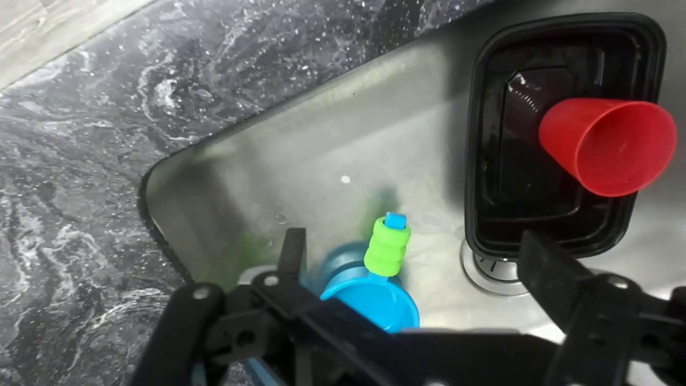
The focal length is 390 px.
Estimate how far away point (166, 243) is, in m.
0.311
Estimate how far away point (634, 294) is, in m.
0.111
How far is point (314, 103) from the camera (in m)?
0.392
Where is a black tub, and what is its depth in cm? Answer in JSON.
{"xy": [530, 179], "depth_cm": 41.0}
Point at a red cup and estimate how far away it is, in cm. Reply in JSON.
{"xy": [605, 145], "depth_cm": 35.5}
